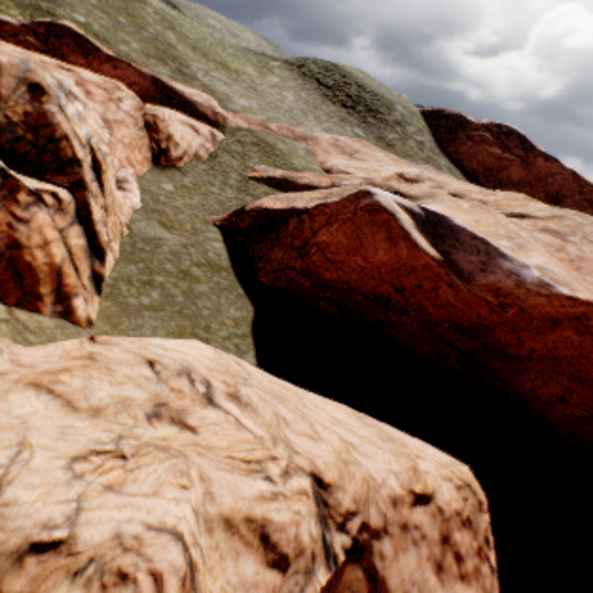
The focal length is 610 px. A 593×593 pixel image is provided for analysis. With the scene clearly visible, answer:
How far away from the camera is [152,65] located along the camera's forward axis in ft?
138

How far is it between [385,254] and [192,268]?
7.40 meters

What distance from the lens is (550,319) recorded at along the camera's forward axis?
22221mm

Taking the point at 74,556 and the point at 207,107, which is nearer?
the point at 74,556

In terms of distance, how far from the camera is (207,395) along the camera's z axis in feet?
44.8

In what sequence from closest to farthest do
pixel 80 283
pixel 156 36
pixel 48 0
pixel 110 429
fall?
pixel 110 429
pixel 80 283
pixel 48 0
pixel 156 36

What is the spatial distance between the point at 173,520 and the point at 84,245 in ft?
36.9

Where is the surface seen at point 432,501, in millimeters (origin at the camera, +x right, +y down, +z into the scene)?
(3260, 4868, 16275)

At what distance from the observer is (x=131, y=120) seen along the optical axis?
28548 millimetres

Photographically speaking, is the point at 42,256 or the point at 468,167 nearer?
the point at 42,256

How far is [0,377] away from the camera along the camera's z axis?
38.4ft

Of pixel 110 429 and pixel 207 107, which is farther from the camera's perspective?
pixel 207 107

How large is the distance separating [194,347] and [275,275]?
9.61m

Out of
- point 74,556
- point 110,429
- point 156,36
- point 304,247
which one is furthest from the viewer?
point 156,36

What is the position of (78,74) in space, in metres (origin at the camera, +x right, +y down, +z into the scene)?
(-10.77, -10.96, 27.82)

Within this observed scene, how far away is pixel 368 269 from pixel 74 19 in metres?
32.4

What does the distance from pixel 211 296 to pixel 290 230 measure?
5.25 m

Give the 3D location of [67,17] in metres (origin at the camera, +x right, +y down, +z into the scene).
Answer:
(-16.81, -20.44, 40.64)

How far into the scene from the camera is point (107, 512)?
9.34 meters

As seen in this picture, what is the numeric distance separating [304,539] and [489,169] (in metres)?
60.6

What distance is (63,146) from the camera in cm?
1805

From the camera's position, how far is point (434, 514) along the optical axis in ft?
52.9

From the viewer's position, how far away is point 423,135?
64367 millimetres
